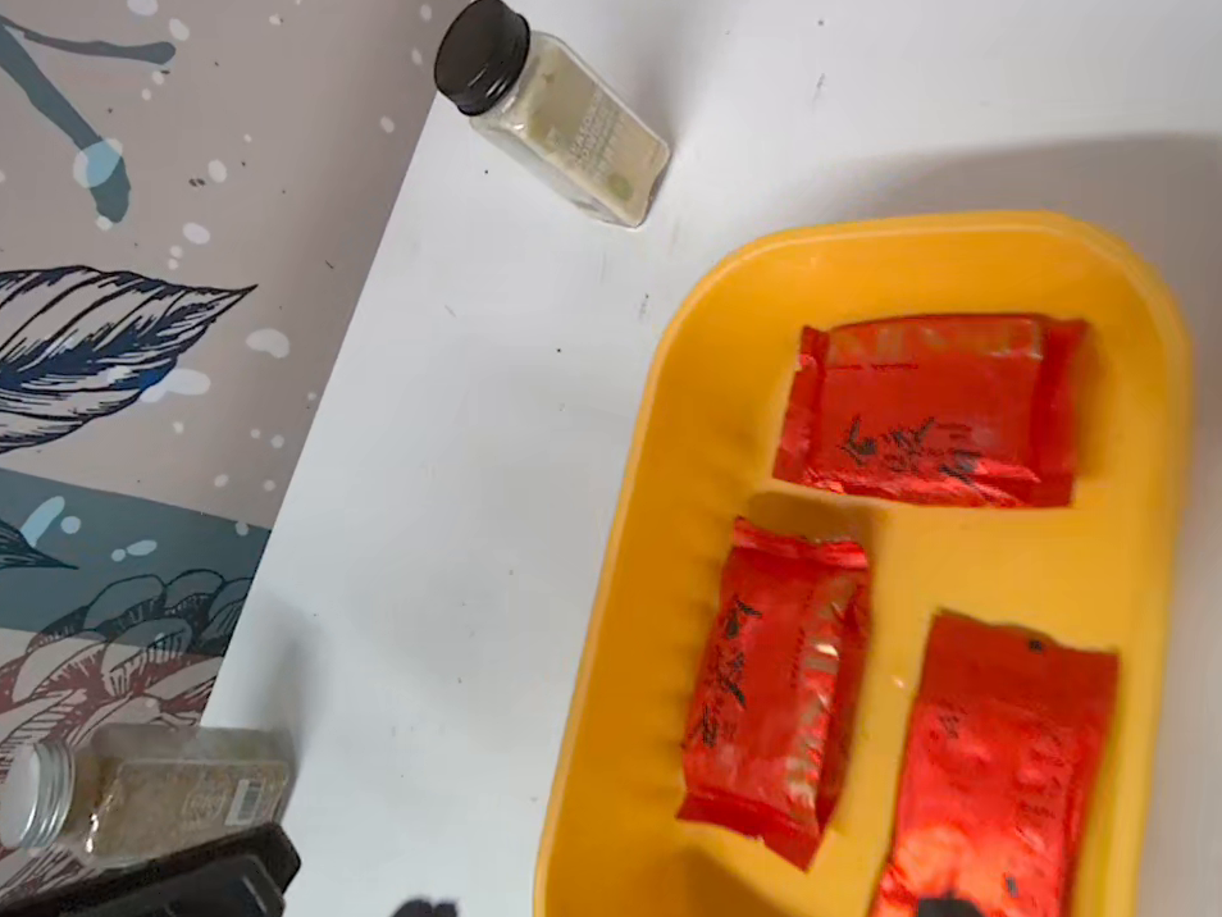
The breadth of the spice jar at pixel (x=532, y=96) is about 5 centimeters.
